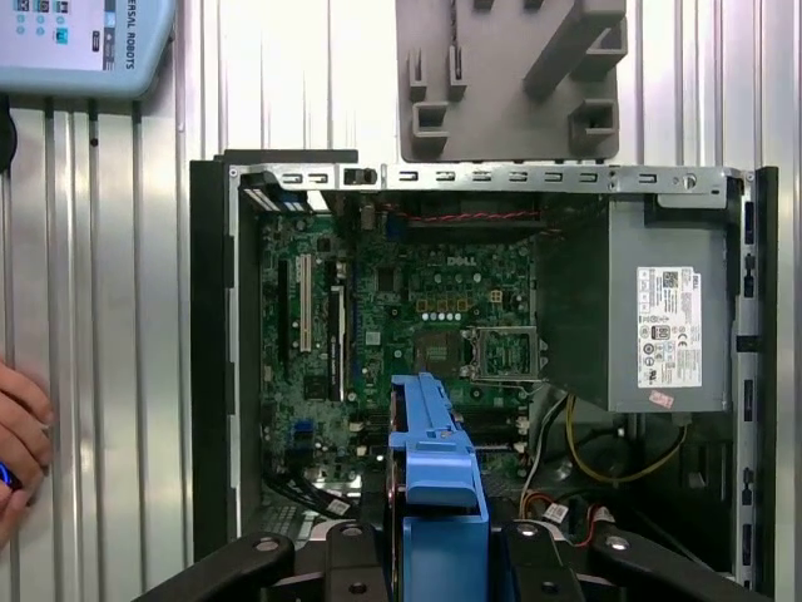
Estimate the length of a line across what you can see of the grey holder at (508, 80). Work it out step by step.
Real size ≈ 20.7 cm
Edge pixels: (400, 80), (615, 80)
Apparent size = 615 - 400 = 215 px
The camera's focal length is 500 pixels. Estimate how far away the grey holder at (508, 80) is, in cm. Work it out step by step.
Depth = focal length · real size / apparent size = 500 · 20.7 / 215 = 48.1 cm
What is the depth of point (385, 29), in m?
0.470
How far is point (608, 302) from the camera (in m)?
0.319
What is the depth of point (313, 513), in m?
0.431
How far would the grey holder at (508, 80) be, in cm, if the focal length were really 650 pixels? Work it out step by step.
Depth = focal length · real size / apparent size = 650 · 20.7 / 215 = 62.6 cm
